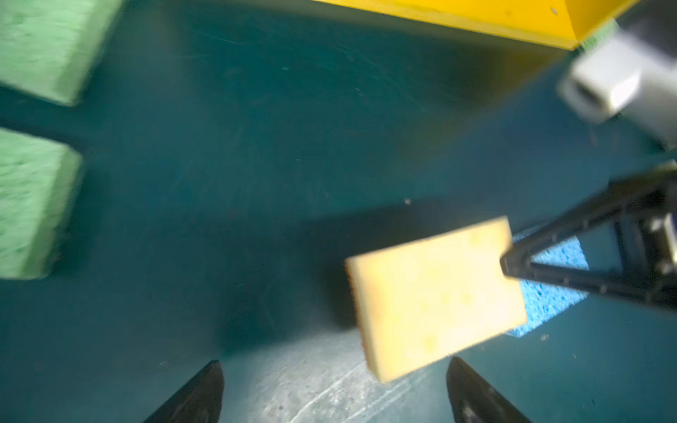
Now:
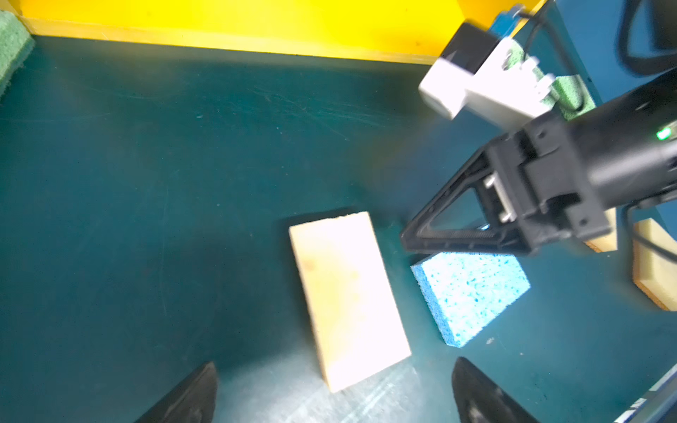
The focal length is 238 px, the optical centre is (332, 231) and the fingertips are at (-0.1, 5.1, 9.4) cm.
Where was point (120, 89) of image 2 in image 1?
[214, 31]
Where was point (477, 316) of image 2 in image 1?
[538, 310]
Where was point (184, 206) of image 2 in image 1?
[267, 157]
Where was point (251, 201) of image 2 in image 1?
[328, 162]
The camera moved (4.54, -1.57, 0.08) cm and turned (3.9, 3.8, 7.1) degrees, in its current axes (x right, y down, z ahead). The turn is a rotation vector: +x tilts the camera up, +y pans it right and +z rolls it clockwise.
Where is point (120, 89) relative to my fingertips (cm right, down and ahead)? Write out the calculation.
Match in image 1: (214, 31)
Lens distortion: small
With the camera's turn undone = (214, 31) rotated by (-3.9, -3.8, -7.1) degrees = (178, 67)
Parallax in x = 178 - 120 = 58 px
Pixels from centre = 178 - 332 = -154 px
Depth = (focal length * move right - pixels from centre * move ahead) / parallax = (238 * 4.54 - (-154) * 0.08) / 58 = (1080.52 - (-12.32)) / 58 = 1092.84 / 58 = 18.8 cm
Right of the camera ~ -16.8 cm
Down from the camera ~ -10.6 cm
From the fingertips = (right, down, depth) - fingertips = (-16.8, -10.6, 18.8) - (-0.1, 5.1, 9.4) = (-16.7, -15.7, 9.4) cm
Between the fingers? no
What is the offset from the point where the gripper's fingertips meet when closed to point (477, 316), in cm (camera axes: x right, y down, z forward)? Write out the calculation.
Match in image 1: (538, 310)
Lens distortion: small
With the camera's turn undone = (538, 310) rotated by (-3.9, -3.8, -7.1) degrees = (524, 299)
Parallax in x = 524 - 477 = 47 px
Pixels from centre = 524 - 332 = 192 px
Depth = (focal length * move right - pixels from centre * move ahead) / parallax = (238 * 4.54 - 192 * 0.08) / 47 = (1080.52 - 15.36) / 47 = 1065.16 / 47 = 22.7 cm
Right of the camera ~ 13.9 cm
Down from the camera ~ 7.5 cm
From the fingertips = (right, down, depth) - fingertips = (13.9, 7.5, 22.7) - (-0.1, 5.1, 9.4) = (14.0, 2.4, 13.3) cm
Between the fingers? no
